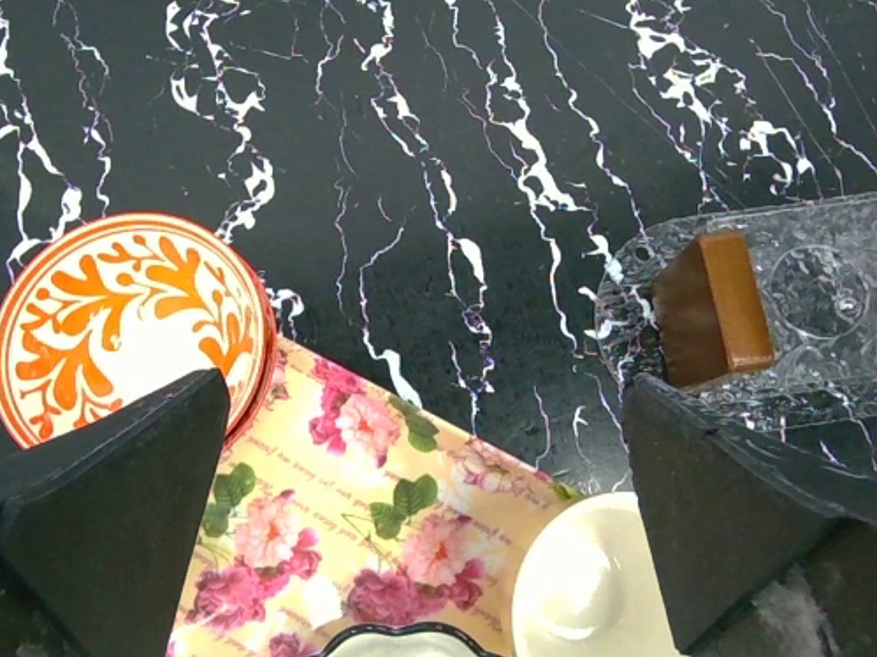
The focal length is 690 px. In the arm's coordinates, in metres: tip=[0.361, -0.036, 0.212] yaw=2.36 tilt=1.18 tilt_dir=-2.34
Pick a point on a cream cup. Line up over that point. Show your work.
Cream cup: at (587, 594)
Where the gripper would land: (430, 465)
Error right in the picture ≈ 0.064 m
Error up in the picture ≈ -0.053 m
Picture right, in the arm's axes = (cos(yaw), sin(yaw)) = (cos(2.36), sin(2.36)) = (-0.710, 0.704)
Picture up, in the arm's axes = (-sin(yaw), cos(yaw)) = (-0.704, -0.710)
Move = error right · picture right + error up · picture up = 0.064 · (-0.710, 0.704) + (-0.053) · (-0.704, -0.710) = (-0.008, 0.083) m
New position = tip + move = (0.361, -0.036) + (-0.008, 0.083) = (0.353, 0.047) m
Length of the move = √((-0.008)² + 0.083²) = 0.083 m
Already lined up (within 0.02 m)? 0.083 ≥ 0.02, so no
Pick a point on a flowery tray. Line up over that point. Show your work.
Flowery tray: at (375, 489)
Where the gripper would land: (430, 465)
Error right in the picture ≈ -0.026 m
Error up in the picture ≈ -0.012 m
Picture right, in the arm's axes = (cos(yaw), sin(yaw)) = (cos(2.36), sin(2.36)) = (-0.710, 0.704)
Picture up, in the arm's axes = (-sin(yaw), cos(yaw)) = (-0.704, -0.710)
Move = error right · picture right + error up · picture up = -0.026 · (-0.710, 0.704) + (-0.012) · (-0.704, -0.710) = (0.027, -0.010) m
New position = tip + move = (0.361, -0.036) + (0.027, -0.010) = (0.388, -0.046) m
Length of the move = √(0.027² + (-0.010)²) = 0.029 m
Already lined up (within 0.02 m)? 0.029 ≥ 0.02, so no
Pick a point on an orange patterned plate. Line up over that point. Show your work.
Orange patterned plate: at (129, 324)
Where the gripper would land: (430, 465)
Error right in the picture ≈ -0.145 m
Error up in the picture ≈ 0.061 m
Picture right, in the arm's axes = (cos(yaw), sin(yaw)) = (cos(2.36), sin(2.36)) = (-0.710, 0.704)
Picture up, in the arm's axes = (-sin(yaw), cos(yaw)) = (-0.704, -0.710)
Move = error right · picture right + error up · picture up = -0.145 · (-0.710, 0.704) + 0.061 · (-0.704, -0.710) = (0.060, -0.145) m
New position = tip + move = (0.361, -0.036) + (0.060, -0.145) = (0.421, -0.181) m
Length of the move = √(0.060² + (-0.145)²) = 0.157 m
Already lined up (within 0.02 m)? 0.157 ≥ 0.02, so no
